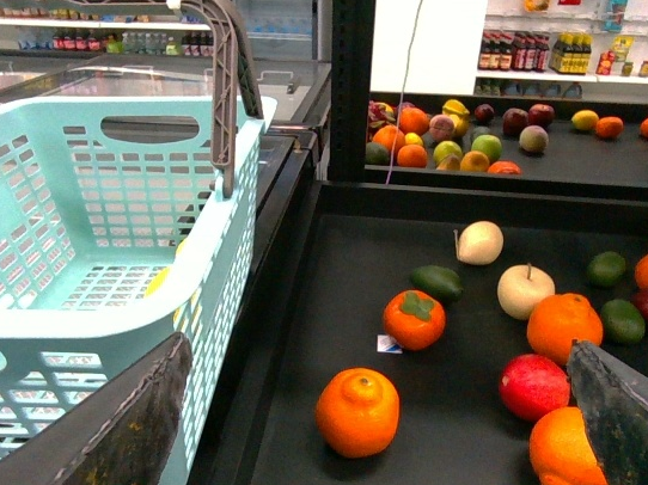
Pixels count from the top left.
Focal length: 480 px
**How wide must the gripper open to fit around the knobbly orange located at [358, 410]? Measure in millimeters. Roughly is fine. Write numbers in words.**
ninety-two millimetres

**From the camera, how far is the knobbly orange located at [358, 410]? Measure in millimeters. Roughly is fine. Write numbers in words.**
four hundred ninety-one millimetres

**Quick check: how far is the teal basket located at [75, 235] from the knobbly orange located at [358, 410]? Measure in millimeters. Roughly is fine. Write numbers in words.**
three hundred seventy-eight millimetres

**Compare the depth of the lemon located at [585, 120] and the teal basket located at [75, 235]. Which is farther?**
the lemon

